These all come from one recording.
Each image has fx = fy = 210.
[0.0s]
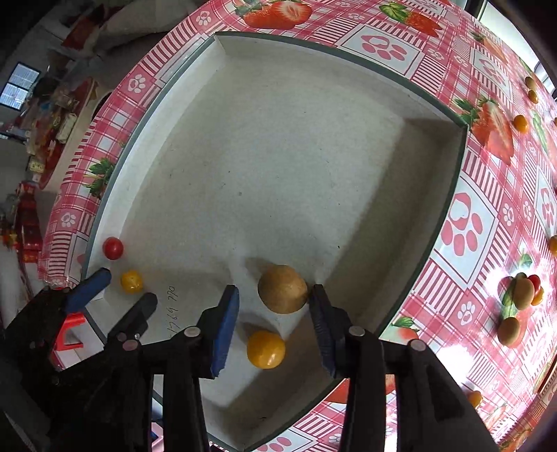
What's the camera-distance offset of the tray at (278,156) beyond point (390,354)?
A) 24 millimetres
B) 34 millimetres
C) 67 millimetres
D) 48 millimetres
C
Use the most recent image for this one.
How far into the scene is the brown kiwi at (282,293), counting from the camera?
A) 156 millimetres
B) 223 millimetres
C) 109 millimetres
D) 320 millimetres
C
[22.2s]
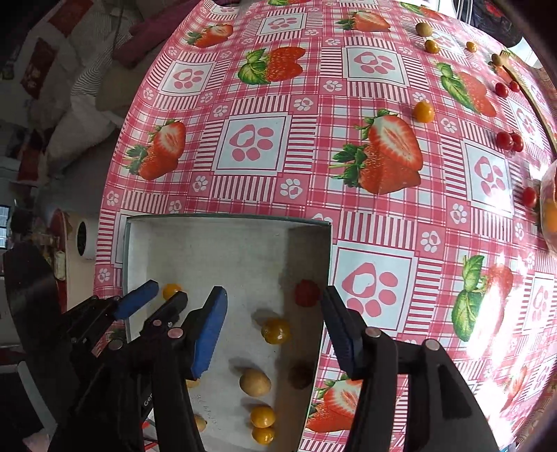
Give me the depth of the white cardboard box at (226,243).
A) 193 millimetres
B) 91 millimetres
A
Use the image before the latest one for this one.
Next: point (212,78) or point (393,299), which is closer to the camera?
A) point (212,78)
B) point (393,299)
B
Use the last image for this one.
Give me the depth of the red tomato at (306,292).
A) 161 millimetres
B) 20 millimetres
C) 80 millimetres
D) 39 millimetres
A
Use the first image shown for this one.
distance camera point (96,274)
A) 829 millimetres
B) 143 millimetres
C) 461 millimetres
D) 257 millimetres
B
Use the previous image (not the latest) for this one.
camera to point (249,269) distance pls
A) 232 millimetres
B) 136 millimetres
B
